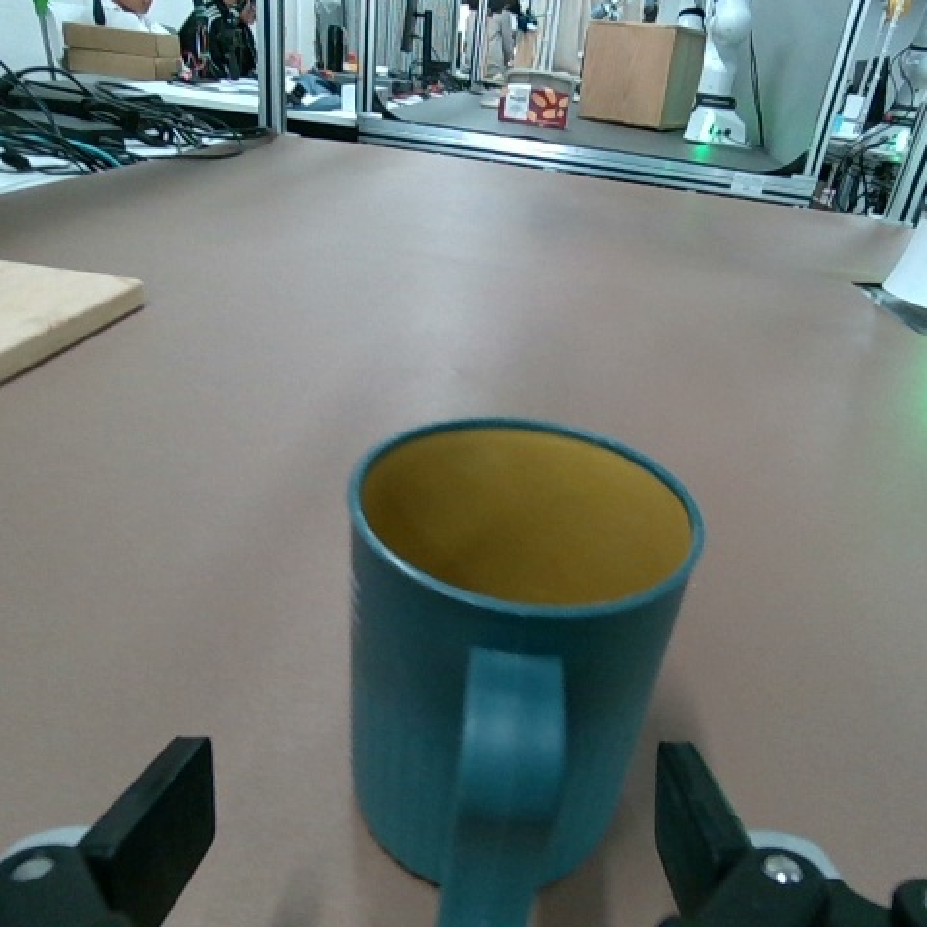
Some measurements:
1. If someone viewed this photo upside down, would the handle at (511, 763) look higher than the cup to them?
Yes
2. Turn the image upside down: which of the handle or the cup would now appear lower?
The cup
